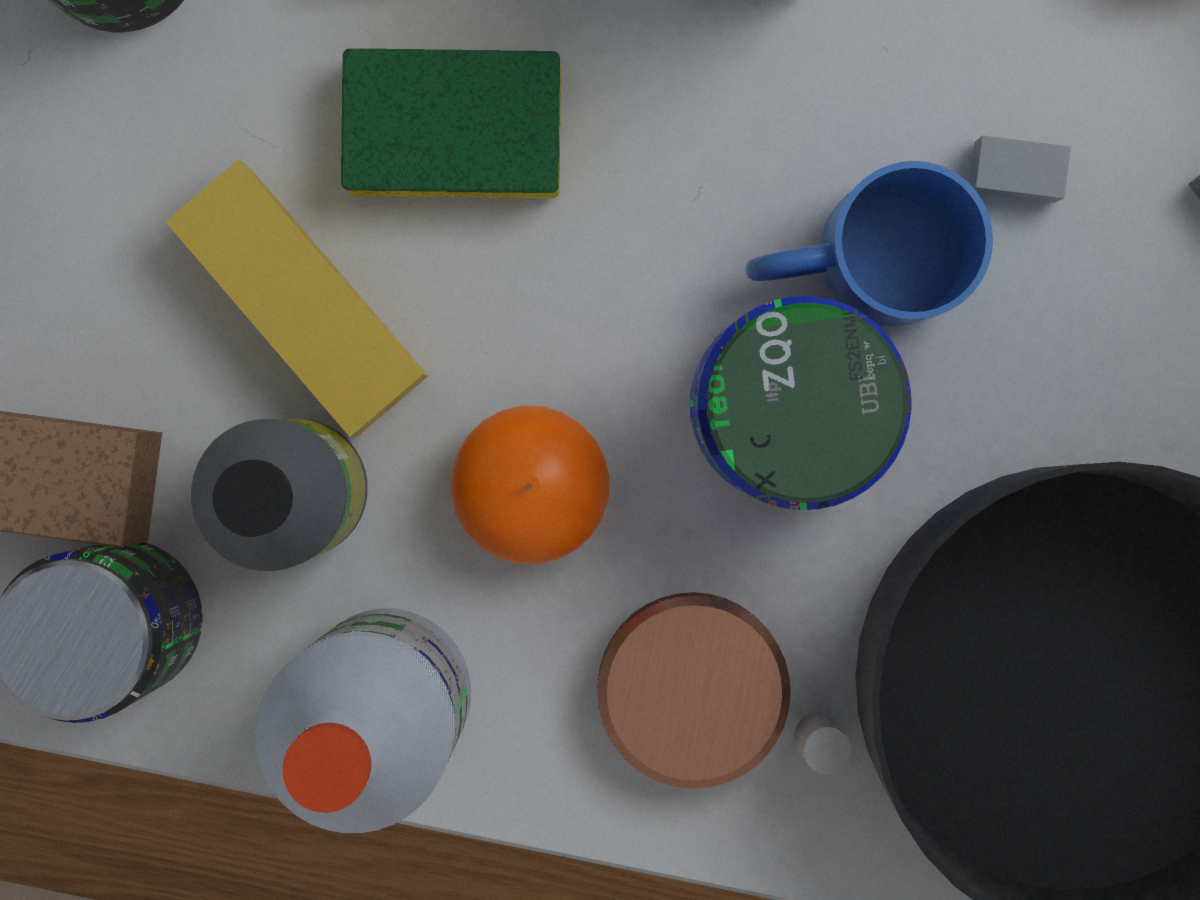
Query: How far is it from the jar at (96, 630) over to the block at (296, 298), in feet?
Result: 0.6 ft
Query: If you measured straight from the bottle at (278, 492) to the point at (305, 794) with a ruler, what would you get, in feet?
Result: 0.5 ft
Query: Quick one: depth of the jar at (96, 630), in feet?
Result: 3.9 ft
